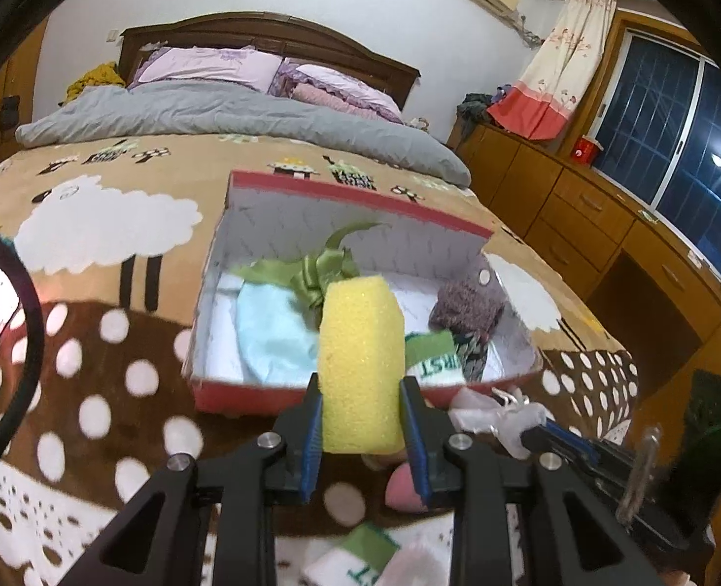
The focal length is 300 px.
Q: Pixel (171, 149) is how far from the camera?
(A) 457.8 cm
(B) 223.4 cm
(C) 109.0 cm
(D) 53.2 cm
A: D
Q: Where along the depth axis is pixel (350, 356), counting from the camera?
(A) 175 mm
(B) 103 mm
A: B
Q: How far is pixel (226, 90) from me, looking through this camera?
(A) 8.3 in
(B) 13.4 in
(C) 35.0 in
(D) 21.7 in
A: C
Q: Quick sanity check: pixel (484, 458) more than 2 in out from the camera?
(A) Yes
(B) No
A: A
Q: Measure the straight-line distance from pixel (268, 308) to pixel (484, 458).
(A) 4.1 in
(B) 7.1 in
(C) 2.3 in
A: B
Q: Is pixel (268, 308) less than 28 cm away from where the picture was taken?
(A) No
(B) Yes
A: B
